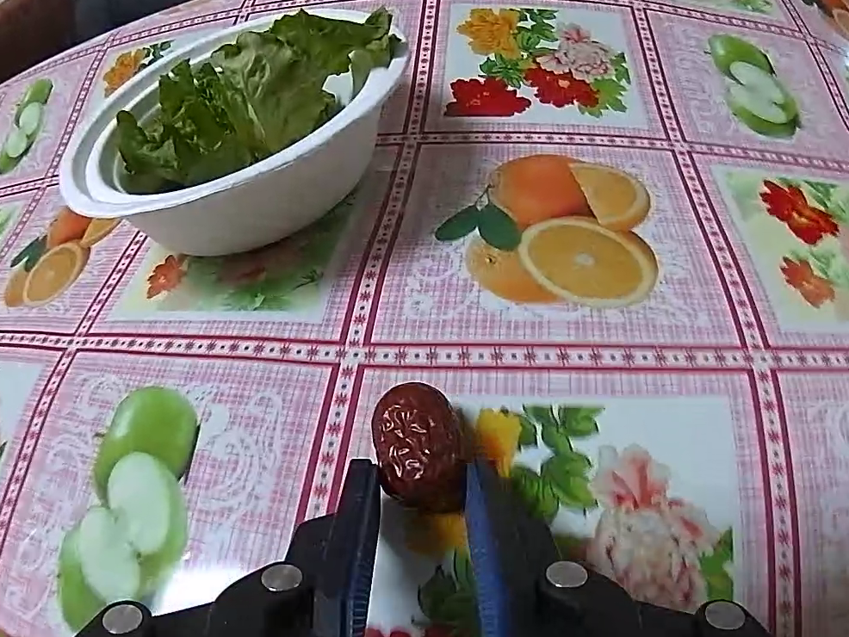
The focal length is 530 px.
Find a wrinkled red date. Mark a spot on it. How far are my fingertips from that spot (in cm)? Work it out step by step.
Where the fingertips would meet: at (422, 486), depth ≈ 12.9 cm
Wrinkled red date: at (415, 429), depth ≈ 12.3 cm
Forward = object depth - fingertip depth = 12.3 - 12.9 = -0.6 cm
Right of the fingertips ≈ -0.2 cm
Down from the fingertips ≈ -1.6 cm
Distance = √(forward² + right² + down²) = √((-0.6)² + (-0.2)² + (-1.6)²) = 1.7 cm
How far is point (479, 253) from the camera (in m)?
0.180
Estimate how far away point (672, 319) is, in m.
0.151
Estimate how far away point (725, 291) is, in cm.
15.5
